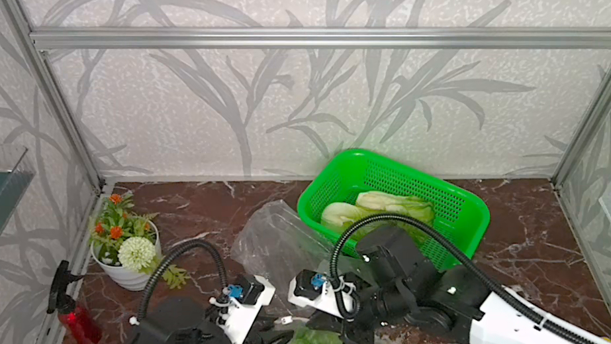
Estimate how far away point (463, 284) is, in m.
0.556
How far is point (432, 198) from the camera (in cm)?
112.3
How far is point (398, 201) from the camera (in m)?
1.077
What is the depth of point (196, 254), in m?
1.086
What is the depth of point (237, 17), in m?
0.946
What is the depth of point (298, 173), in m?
1.260
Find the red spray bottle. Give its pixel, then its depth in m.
(85, 331), 0.916 m
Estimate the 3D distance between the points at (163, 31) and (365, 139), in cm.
51.3
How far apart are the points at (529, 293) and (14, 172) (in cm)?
97.9
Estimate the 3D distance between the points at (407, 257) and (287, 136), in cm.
66.5
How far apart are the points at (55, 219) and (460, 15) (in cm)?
96.6
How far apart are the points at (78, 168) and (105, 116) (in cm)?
16.2
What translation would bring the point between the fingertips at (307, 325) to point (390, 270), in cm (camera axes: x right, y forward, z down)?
10.2, -14.4, -9.8
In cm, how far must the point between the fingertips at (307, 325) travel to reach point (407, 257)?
22.7
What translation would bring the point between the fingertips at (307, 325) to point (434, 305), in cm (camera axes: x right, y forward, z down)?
14.3, -19.2, -6.3
